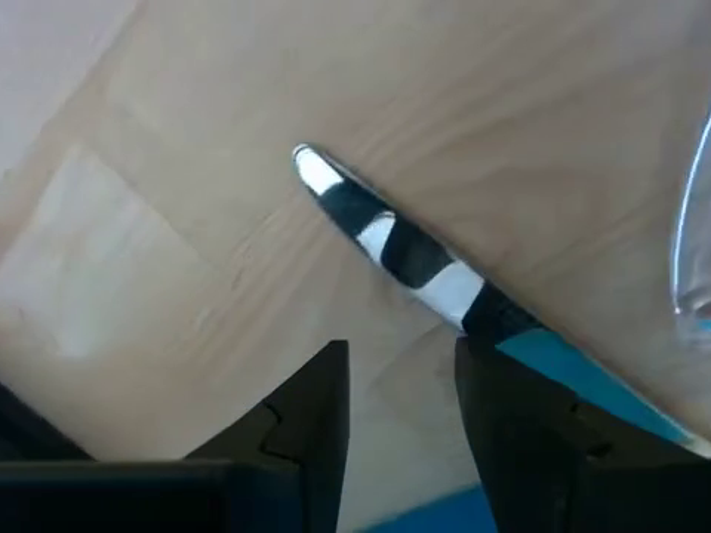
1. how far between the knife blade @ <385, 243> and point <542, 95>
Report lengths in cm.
About 4.6 centimeters
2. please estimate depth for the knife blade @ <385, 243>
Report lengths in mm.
About 116 millimeters
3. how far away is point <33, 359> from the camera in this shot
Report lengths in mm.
About 188 millimeters
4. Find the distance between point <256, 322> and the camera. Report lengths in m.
About 0.148 meters
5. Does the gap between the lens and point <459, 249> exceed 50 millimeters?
Yes
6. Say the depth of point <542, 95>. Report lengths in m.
About 0.092 meters
